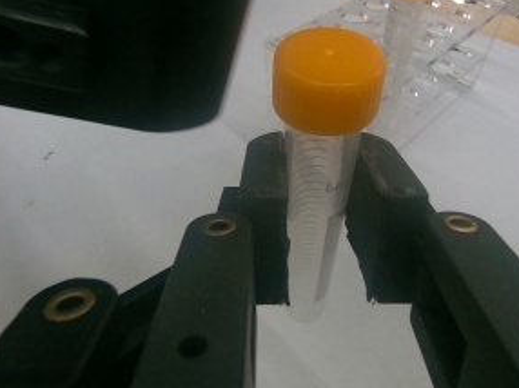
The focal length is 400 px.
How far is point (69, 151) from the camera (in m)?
0.269
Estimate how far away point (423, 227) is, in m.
0.076
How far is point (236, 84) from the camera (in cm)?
32.3
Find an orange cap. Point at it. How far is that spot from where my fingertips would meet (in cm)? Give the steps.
Where the fingertips would meet: at (319, 193), depth: about 11.2 cm
Orange cap: at (329, 66), depth: about 6.3 cm
Forward = object depth - fingertip depth = 6.3 - 11.2 = -4.9 cm
Right of the fingertips: about -0.2 cm
Down from the fingertips: about -2.3 cm
Distance = sqrt(forward^2 + right^2 + down^2) = sqrt((-4.9)^2 + (-0.2)^2 + (-2.3)^2) = 5.4 cm
